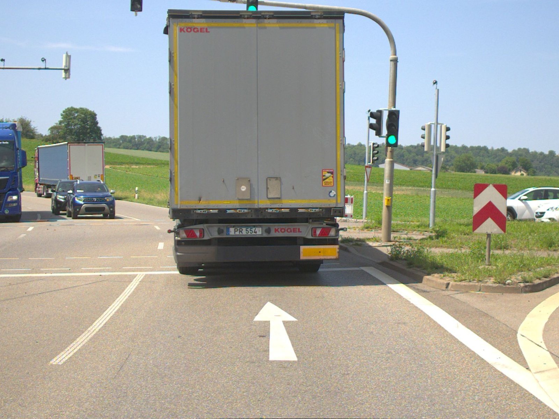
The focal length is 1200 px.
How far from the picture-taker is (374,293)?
16403mm

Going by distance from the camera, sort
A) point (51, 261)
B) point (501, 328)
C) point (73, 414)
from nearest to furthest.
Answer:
1. point (73, 414)
2. point (501, 328)
3. point (51, 261)

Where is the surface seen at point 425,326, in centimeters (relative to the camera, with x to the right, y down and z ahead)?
(160, 128, 1308)

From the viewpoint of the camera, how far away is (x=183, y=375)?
31.8 feet

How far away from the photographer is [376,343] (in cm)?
1178

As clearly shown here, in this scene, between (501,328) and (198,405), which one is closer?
(198,405)

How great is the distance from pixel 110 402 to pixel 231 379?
52.4 inches

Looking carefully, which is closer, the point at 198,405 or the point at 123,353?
the point at 198,405

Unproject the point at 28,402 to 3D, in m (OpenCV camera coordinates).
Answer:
(-1.75, 1.33, 8.35)

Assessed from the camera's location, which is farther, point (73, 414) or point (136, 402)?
point (136, 402)

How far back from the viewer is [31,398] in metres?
8.54

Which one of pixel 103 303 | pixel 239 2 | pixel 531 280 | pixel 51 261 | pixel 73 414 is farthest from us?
pixel 239 2

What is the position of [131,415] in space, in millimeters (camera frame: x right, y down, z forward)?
(-994, 1374, 8041)

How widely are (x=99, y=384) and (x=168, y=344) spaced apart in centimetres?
244

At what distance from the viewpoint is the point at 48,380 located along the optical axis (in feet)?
30.3

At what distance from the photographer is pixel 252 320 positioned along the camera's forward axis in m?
13.4

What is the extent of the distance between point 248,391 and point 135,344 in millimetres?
2790

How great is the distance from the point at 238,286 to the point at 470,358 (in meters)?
6.89

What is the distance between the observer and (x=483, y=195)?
58.4 ft

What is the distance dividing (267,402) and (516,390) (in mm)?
2020

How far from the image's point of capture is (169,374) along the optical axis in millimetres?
9729

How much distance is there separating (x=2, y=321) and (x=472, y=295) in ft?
20.6

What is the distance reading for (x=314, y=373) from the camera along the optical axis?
9848mm
